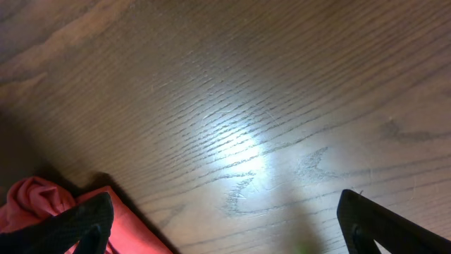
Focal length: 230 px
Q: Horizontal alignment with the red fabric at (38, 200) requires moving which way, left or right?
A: Left
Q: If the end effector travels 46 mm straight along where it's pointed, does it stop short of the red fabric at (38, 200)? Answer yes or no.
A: Yes
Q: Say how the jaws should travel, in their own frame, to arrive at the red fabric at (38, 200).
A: Left: 189 mm, down: 93 mm, forward: 105 mm
